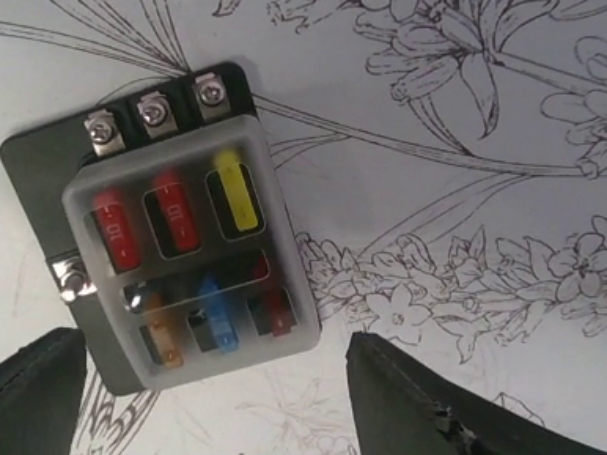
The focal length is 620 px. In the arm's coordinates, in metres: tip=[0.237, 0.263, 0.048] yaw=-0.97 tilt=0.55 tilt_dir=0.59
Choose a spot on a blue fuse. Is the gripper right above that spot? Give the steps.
Blue fuse: at (217, 318)
Spot straight below the gripper: (203, 327)
Gap right in the image ≈ 0.003 m
Gap up in the image ≈ 0.003 m
Image right, in the arm's axes = (cos(yaw), sin(yaw)) = (cos(-0.97), sin(-0.97)) = (0.565, -0.825)
Image up, in the arm's axes = (-sin(yaw), cos(yaw)) = (0.825, 0.565)
Move = gap right × image right + gap up × image up = 0.003 × (0.565, -0.825) + 0.003 × (0.825, 0.565) = (0.004, -0.001) m
Target = tip + move = (0.237, 0.263) + (0.004, -0.001) = (0.241, 0.262) m
Distance to move = √(0.004² + (-0.001)²) = 0.004 m
Lined up (within 0.02 m)? 0.004 < 0.02, so yes
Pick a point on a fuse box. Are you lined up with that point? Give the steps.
Fuse box: at (151, 197)
Spot straight below the gripper: (203, 327)
Gap right in the image ≈ -0.012 m
Gap up in the image ≈ 0.034 m
Image right, in the arm's axes = (cos(yaw), sin(yaw)) = (cos(-0.97), sin(-0.97)) = (0.565, -0.825)
Image up, in the arm's axes = (-sin(yaw), cos(yaw)) = (0.825, 0.565)
Move = gap right × image right + gap up × image up = -0.012 × (0.565, -0.825) + 0.034 × (0.825, 0.565) = (0.021, 0.029) m
Target = tip + move = (0.237, 0.263) + (0.021, 0.029) = (0.258, 0.292) m
Distance to move = √(0.021² + 0.029²) = 0.036 m
Lined up (within 0.02 m)? 0.036 ≥ 0.02, so no
